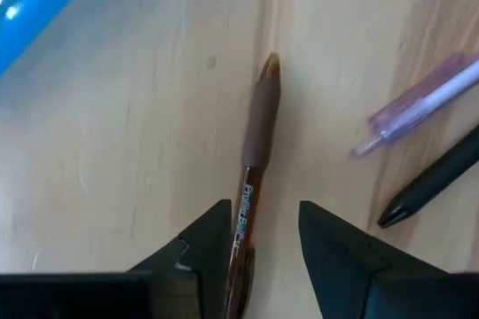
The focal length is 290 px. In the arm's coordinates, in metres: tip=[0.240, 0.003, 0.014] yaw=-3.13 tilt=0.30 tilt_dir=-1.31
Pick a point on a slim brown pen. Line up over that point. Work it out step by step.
Slim brown pen: pixel (255, 151)
Where the gripper would land: (265, 203)
Gap right in the picture ≈ -0.004 m
Gap up in the picture ≈ 0.022 m
Picture right, in the arm's axes = (cos(yaw), sin(yaw)) = (cos(-3.13), sin(-3.13)) = (-1.000, -0.012)
Picture up, in the arm's axes = (-sin(yaw), cos(yaw)) = (0.012, -1.000)
Move = gap right * picture right + gap up * picture up = -0.004 * (-1.000, -0.012) + 0.022 * (0.012, -1.000) = (0.004, -0.022) m
Target = tip + move = (0.240, 0.003) + (0.004, -0.022) = (0.244, -0.019) m
Distance to move = sqrt(0.004^2 + (-0.022)^2) = 0.022 m
Already lined up (within 0.02 m)? 0.022 >= 0.02, so no
